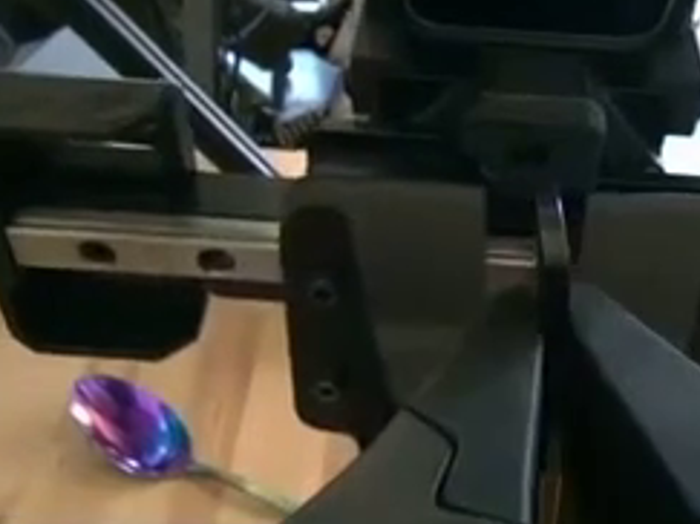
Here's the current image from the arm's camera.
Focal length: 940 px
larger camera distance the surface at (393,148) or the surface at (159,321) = surface at (159,321)
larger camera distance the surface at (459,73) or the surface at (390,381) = surface at (459,73)
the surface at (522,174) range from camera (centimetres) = 14.5
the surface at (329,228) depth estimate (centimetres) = 13.5
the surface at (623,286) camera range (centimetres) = 13.3
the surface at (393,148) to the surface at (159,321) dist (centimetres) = 6.2
